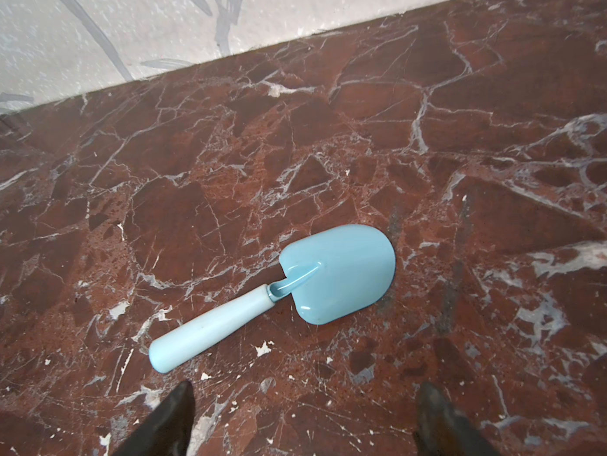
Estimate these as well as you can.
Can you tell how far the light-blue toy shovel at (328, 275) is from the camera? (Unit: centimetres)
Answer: Roughly 22 cm.
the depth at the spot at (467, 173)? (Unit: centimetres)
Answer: Roughly 25 cm from the viewpoint.
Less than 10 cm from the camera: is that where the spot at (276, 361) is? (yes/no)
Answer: No.
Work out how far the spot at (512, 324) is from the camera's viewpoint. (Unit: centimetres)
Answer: That's 19 cm.
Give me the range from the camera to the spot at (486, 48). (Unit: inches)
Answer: I'd say 12 in.
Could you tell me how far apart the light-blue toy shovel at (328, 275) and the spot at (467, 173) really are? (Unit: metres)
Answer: They're about 0.14 m apart.
